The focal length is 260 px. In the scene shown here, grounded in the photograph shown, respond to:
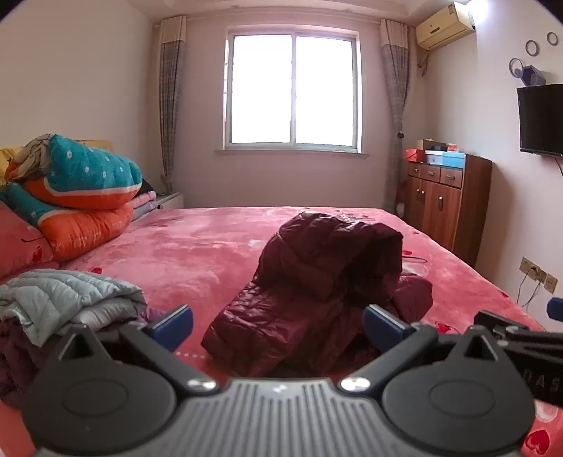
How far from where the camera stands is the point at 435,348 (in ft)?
0.257

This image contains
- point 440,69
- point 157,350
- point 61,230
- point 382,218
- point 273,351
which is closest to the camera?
point 157,350

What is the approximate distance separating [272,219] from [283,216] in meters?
0.080

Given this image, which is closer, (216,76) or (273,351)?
(273,351)

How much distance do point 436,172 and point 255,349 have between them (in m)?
1.946

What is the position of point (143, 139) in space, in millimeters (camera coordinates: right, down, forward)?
(-1269, -1015, 2074)

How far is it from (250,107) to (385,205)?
1591mm

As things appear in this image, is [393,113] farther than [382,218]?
Yes

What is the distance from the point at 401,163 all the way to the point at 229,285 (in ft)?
7.365

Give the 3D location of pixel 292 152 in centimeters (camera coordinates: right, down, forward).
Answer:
(11.9, -86.4, 225.5)

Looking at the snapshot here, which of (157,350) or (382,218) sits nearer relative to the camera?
(157,350)

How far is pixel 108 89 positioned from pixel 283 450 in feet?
7.692

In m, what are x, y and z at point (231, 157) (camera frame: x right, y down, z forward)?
(-0.427, -0.819, 2.257)

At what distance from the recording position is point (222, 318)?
1.247ft

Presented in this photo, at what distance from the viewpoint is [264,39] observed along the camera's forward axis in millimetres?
1932

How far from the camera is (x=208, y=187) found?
2323mm

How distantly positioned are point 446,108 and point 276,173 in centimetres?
168.0

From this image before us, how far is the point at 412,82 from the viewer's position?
1879 mm

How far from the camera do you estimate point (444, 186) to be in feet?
5.218

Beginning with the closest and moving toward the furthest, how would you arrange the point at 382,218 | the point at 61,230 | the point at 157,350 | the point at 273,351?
1. the point at 157,350
2. the point at 273,351
3. the point at 61,230
4. the point at 382,218

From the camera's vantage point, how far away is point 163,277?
585 mm

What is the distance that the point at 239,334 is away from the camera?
35.3cm

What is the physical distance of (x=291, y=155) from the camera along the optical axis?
89.14 inches
